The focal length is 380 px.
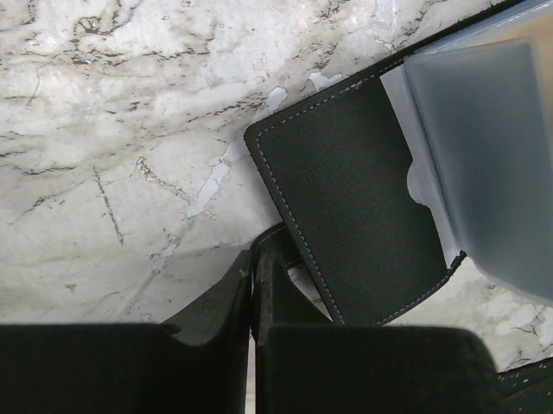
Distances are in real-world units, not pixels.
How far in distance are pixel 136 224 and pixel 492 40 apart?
0.519 feet

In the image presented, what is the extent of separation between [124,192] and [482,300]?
189 mm

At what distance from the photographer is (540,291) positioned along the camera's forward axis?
0.460 ft

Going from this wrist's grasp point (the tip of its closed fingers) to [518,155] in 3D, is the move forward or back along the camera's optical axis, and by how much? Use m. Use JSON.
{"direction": "back", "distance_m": 0.023}

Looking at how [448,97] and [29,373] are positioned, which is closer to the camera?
[29,373]

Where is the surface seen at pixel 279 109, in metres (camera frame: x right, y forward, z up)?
(0.001, 0.150, 0.039)

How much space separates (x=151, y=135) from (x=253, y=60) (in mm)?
48

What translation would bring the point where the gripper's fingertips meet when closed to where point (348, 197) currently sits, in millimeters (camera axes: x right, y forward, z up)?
(37, 4, 24)

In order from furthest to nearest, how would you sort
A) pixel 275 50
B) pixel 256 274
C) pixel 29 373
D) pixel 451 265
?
pixel 451 265 > pixel 275 50 > pixel 256 274 > pixel 29 373

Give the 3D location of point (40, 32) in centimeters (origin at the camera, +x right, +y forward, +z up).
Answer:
(-7.9, 12.5, 5.9)

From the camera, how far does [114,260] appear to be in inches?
5.92

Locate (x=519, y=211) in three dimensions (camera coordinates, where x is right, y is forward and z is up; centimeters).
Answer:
(8.9, 13.6, -0.2)

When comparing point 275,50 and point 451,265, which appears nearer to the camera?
point 275,50

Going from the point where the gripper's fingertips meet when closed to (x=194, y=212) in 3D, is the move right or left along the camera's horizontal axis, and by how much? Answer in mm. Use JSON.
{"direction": "left", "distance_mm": 26}

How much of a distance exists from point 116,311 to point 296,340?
14.5 centimetres

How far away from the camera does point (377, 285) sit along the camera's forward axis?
0.163m

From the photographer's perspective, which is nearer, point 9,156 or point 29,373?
point 29,373

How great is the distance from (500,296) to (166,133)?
19.3 centimetres

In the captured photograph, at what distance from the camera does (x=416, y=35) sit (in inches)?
6.10

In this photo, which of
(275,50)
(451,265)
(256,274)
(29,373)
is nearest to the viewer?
(29,373)

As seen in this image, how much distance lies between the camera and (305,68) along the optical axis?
0.148 metres

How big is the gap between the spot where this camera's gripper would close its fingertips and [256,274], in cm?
2.7

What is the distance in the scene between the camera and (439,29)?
0.514 ft

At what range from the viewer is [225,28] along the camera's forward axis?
13.8 cm

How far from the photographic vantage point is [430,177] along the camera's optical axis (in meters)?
0.162

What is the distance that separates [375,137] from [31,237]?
0.139 metres

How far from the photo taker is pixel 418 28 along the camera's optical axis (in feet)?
0.507
